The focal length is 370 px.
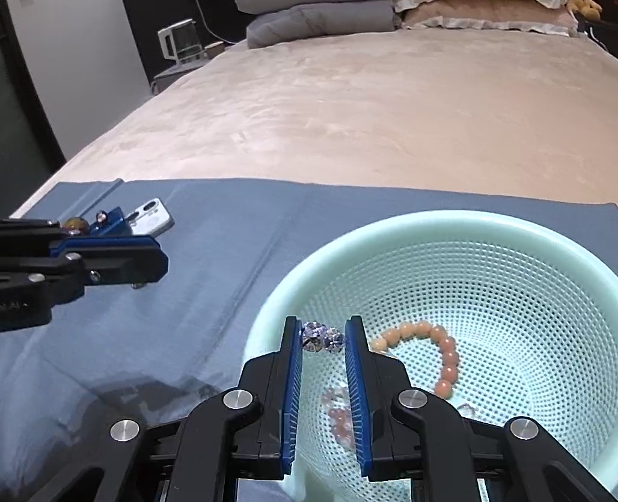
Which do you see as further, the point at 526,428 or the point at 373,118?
the point at 373,118

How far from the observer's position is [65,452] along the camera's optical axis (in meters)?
0.21

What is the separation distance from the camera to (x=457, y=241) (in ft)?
0.76

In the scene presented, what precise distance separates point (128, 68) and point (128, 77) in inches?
2.38

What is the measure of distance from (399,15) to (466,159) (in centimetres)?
108.4

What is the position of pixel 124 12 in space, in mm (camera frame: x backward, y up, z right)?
(-1755, 1484, -1176)

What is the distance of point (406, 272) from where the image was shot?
0.802 ft

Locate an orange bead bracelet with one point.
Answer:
(446, 352)

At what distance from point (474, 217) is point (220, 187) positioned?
1.057ft

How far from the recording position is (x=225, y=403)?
78 mm

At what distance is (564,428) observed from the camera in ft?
0.51

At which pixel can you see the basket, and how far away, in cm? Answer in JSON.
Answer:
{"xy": [437, 222], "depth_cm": 23.4}

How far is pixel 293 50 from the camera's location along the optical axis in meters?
1.10

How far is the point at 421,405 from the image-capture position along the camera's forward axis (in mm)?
77

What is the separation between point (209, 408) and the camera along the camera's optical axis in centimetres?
7.6

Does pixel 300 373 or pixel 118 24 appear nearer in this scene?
pixel 300 373

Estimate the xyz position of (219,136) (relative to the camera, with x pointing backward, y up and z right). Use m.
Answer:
(-0.589, 0.190, -0.150)

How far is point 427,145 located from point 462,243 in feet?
0.80

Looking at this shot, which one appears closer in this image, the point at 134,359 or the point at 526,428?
the point at 526,428
